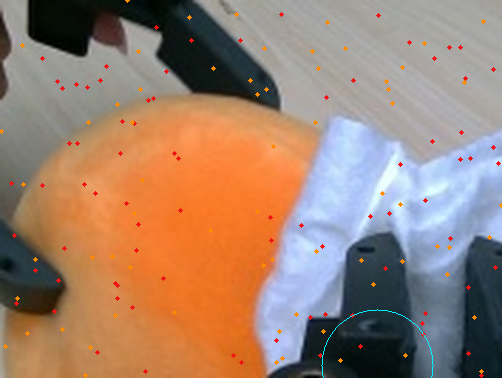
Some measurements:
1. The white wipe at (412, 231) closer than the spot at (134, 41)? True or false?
True.
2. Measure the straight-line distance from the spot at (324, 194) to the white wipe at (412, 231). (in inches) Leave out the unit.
0.7
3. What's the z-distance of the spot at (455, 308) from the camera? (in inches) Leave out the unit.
3.6
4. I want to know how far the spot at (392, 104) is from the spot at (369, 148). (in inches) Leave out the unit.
8.7
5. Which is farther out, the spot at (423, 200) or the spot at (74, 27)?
spot at (74, 27)
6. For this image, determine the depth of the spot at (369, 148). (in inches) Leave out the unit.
4.6
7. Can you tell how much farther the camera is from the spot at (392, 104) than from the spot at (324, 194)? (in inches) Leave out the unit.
8.5
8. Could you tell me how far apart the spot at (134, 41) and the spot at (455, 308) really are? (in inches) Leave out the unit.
12.7
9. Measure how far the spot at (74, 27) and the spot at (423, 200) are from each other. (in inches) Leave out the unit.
5.2
